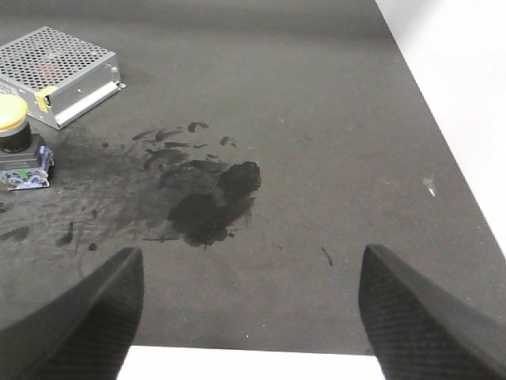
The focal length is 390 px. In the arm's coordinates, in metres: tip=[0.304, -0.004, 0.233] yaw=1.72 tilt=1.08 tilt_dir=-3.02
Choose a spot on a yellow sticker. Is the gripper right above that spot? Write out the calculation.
Yellow sticker: at (50, 89)
Where the gripper would land: below the picture
Offset right in the picture ≈ -0.186 m
Offset up in the picture ≈ 0.256 m
Picture right, in the arm's axes = (cos(yaw), sin(yaw)) = (cos(1.72), sin(1.72)) = (-0.149, 0.989)
Picture up, in the arm's axes = (-sin(yaw), cos(yaw)) = (-0.989, -0.149)
Move = offset right · picture right + offset up · picture up = -0.186 · (-0.149, 0.989) + 0.256 · (-0.989, -0.149) = (-0.225, -0.222) m
Target = tip + move = (0.304, -0.004) + (-0.225, -0.222) = (0.079, -0.226) m
Distance to move = √((-0.225)² + (-0.222)²) = 0.316 m
Lined up (within 0.02 m)? 0.316 ≥ 0.02, so no
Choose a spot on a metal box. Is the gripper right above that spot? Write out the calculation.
Metal box: at (64, 74)
Where the gripper would land: below the picture
Offset right in the picture ≈ -0.183 m
Offset up in the picture ≈ 0.284 m
Picture right, in the arm's axes = (cos(yaw), sin(yaw)) = (cos(1.72), sin(1.72)) = (-0.149, 0.989)
Picture up, in the arm's axes = (-sin(yaw), cos(yaw)) = (-0.989, -0.149)
Move = offset right · picture right + offset up · picture up = -0.183 · (-0.149, 0.989) + 0.284 · (-0.989, -0.149) = (-0.254, -0.223) m
Target = tip + move = (0.304, -0.004) + (-0.254, -0.223) = (0.050, -0.227) m
Distance to move = √((-0.254)² + (-0.223)²) = 0.338 m
Lined up (within 0.02 m)? 0.338 ≥ 0.02, so no
